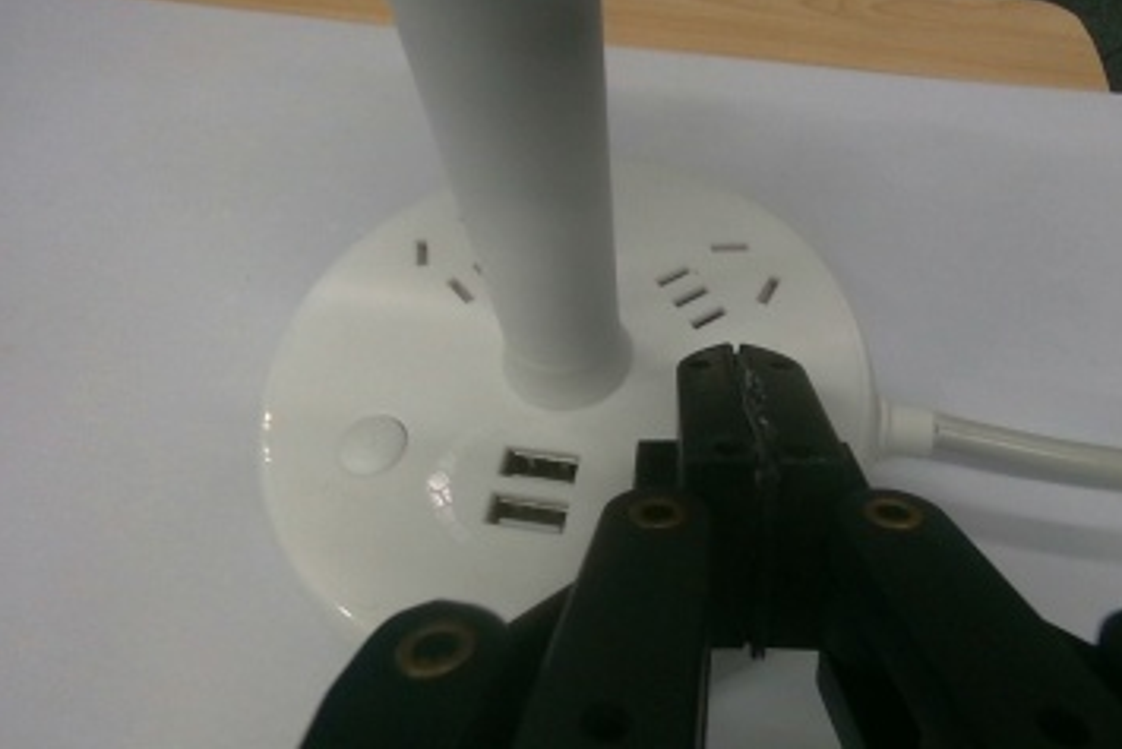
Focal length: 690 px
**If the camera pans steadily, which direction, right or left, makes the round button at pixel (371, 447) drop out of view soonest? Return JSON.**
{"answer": "right"}

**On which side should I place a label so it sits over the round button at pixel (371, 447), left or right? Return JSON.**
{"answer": "left"}

